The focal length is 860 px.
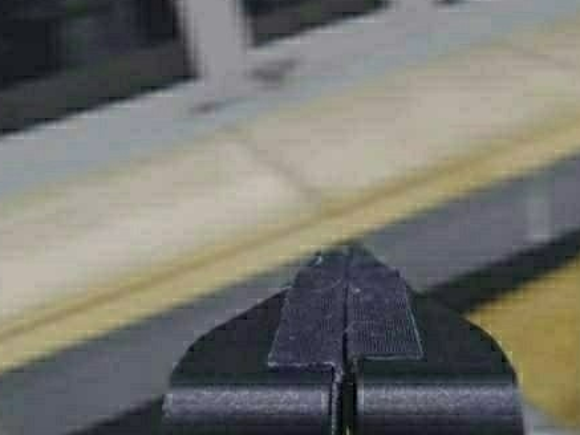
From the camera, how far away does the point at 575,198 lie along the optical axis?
1978 millimetres

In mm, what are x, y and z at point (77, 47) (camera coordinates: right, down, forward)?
(-413, -334, 1717)

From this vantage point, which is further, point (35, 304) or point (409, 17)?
point (409, 17)

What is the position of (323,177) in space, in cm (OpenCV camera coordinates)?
(6.1, -7.5, 158.2)

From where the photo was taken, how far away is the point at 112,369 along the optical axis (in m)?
1.829

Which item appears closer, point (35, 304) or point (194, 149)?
point (35, 304)

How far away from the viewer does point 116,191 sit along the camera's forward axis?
5.542ft

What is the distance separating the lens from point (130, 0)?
1.751 m

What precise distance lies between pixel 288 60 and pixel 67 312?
2.657 ft

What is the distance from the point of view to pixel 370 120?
5.776ft

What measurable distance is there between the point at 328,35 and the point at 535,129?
54.4 centimetres

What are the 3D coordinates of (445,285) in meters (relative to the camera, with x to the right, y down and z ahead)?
(0.341, 0.151, 1.862)

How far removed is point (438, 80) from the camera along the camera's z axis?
1.892 meters

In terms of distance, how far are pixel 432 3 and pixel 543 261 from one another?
660 millimetres

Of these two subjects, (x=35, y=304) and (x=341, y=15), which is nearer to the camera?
(x=35, y=304)

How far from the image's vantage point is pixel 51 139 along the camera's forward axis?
177.3cm

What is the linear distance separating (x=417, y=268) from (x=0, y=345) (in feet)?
2.867

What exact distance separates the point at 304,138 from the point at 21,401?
0.772m

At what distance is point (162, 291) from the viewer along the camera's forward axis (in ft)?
4.413

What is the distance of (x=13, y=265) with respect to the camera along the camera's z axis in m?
1.499

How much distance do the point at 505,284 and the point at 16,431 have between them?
3.561ft
